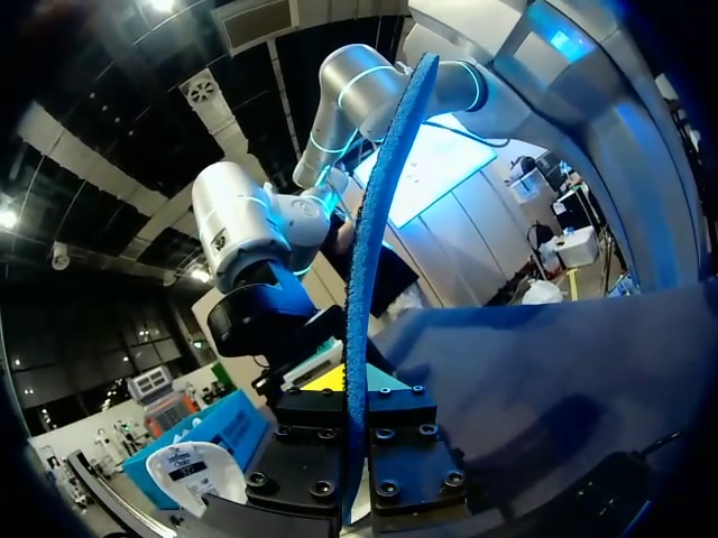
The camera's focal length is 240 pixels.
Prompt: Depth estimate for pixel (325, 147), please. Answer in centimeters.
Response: 46.3 cm

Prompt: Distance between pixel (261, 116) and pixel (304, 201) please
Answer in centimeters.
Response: 518.0 cm

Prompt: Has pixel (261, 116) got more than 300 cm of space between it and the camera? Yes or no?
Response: yes

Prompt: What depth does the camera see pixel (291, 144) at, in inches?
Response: 197.9 in

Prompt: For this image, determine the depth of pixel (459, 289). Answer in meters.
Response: 2.153 m

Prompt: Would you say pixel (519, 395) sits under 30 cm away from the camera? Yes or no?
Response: yes

